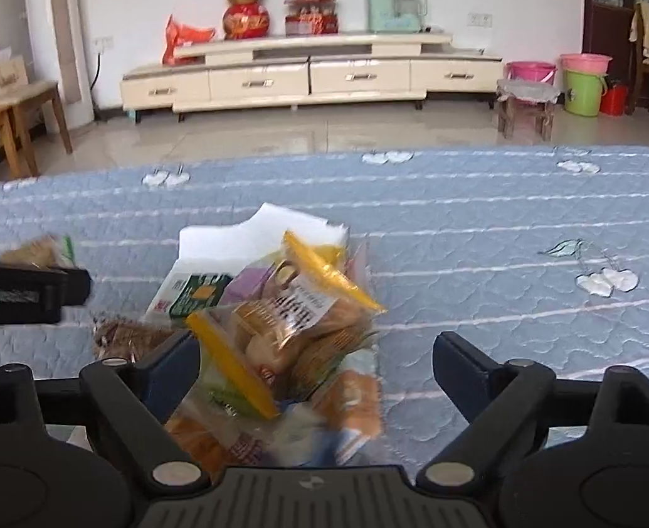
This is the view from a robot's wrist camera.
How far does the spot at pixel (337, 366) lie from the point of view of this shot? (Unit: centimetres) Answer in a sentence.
In this image, the depth of the spot at pixel (337, 366) is roughly 25.9 centimetres.
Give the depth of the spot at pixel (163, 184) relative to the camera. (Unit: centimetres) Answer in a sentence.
As far as I can tell, the spot at pixel (163, 184) is 57.5 centimetres from the camera.
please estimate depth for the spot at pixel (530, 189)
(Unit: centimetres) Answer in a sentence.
Seen from the camera, the spot at pixel (530, 189) lies at a depth of 52.3 centimetres.
